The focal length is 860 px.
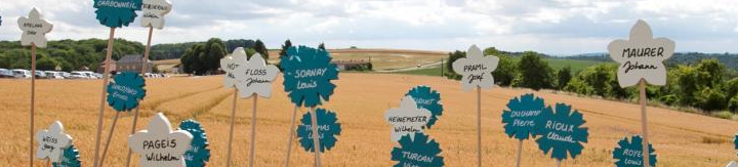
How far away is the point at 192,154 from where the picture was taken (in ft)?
13.3

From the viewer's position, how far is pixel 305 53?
3760mm

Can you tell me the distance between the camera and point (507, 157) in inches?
720

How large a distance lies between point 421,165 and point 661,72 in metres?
1.09

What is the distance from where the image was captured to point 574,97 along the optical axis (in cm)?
5946

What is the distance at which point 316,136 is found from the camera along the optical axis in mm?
3663

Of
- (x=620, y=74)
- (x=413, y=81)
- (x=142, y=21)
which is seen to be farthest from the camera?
(x=413, y=81)

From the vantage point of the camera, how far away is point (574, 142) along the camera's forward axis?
3.92 m

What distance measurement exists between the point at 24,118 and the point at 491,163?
11863 millimetres

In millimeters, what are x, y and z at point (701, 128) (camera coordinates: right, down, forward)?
(14437, 1945, 36572)

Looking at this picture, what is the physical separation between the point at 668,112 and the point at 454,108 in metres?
20.9

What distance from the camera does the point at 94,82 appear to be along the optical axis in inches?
1668

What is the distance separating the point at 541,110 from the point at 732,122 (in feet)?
152

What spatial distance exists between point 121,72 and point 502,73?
231ft

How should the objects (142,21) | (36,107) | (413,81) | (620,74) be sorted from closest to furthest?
(620,74) < (142,21) < (36,107) < (413,81)

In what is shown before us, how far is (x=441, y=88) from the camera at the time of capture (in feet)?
178

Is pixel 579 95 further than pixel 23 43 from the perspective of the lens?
Yes

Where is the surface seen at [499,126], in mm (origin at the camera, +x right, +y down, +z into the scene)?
(4437, 1456, 28935)

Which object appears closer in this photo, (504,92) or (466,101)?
(466,101)

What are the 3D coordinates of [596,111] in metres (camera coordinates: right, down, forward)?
(11.79, 1.43, 44.09)

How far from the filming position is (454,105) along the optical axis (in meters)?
39.2

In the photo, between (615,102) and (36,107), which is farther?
(615,102)

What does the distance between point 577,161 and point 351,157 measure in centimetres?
507
